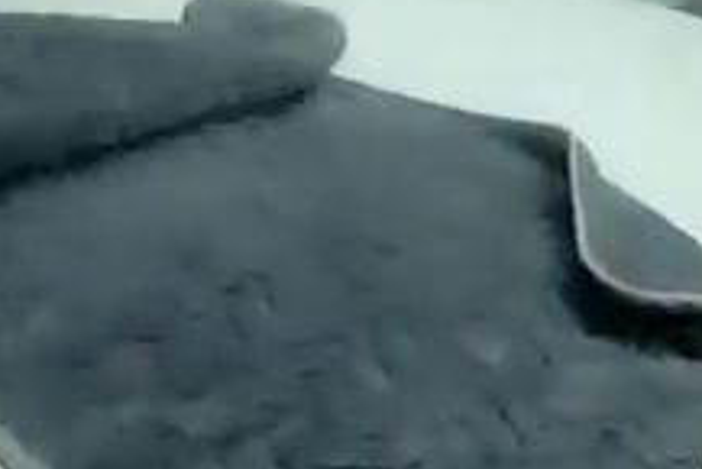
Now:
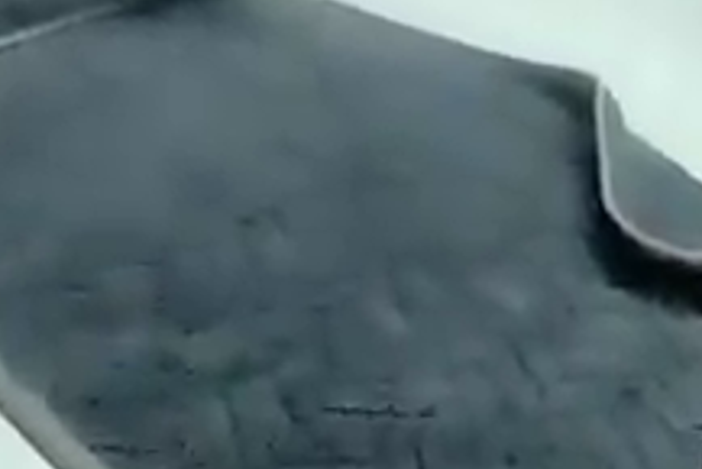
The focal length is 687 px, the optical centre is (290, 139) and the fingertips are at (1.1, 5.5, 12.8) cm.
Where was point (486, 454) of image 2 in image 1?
out of view
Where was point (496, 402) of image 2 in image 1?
[479, 453]
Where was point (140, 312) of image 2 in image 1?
[140, 383]
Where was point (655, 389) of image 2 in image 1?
[633, 430]
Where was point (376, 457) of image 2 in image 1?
out of view
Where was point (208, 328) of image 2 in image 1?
[203, 395]
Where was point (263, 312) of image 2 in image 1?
[255, 377]
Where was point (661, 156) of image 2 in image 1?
[635, 202]
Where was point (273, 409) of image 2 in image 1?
out of view
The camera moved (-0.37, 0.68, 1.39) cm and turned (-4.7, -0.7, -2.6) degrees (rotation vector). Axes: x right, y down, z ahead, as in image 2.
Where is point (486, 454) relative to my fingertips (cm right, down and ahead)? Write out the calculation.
In image 1: out of view, so can't triangulate
Depth by eye ≈ 16.6 cm
Right of the camera ≈ 5.3 cm
Down from the camera ≈ 8.5 cm
Offset = (right, down, depth) - fingertips = (5.3, 8.5, 16.6) - (1.1, 5.5, 12.8) = (4.2, 3.0, 3.8) cm
Is that point where the fingertips would close? no
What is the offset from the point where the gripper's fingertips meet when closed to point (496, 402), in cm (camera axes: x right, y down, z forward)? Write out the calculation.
In image 1: (479, 453)
Lens distortion: significant, but it mostly cancels in the depth
Corrected for the turn = (479, 453) rotated by (4.7, 0.7, 2.6) degrees = (469, 396)
Parallax in x = 469 - 496 = -27 px
Pixels from centre = 469 - 290 = 179 px
Depth = (focal length * move right - pixels from centre * move ahead) / parallax = (687 * (-0.37) - 179 * 1.39) / (-27) = (-254.19 - 248.81) / (-27) = -503 / (-27) = 18.6 cm
Right of the camera ≈ 6.1 cm
Down from the camera ≈ 7.8 cm
Offset = (right, down, depth) - fingertips = (6.1, 7.8, 18.6) - (1.1, 5.5, 12.8) = (5.0, 2.3, 5.8) cm
Is that point where the fingertips would close? no
